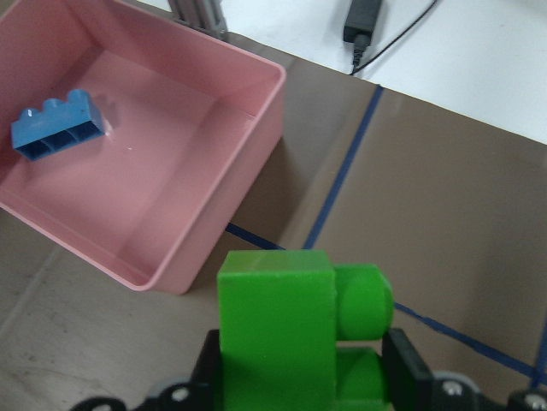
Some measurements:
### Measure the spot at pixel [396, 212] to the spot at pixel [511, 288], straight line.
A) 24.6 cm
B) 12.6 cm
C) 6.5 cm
B

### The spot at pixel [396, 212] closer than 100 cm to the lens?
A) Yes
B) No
A

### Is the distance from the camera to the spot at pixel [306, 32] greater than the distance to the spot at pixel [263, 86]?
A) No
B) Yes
B

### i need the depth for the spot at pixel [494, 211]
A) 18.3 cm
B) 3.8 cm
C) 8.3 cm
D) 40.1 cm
D

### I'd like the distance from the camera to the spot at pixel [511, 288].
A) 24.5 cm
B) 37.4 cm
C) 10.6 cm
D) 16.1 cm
B

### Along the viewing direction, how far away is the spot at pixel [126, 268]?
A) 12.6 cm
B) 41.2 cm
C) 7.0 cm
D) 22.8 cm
B

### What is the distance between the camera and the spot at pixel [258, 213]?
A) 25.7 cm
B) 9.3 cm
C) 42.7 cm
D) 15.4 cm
C

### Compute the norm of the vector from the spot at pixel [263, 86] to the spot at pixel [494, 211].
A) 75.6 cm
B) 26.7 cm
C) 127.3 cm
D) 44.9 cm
B

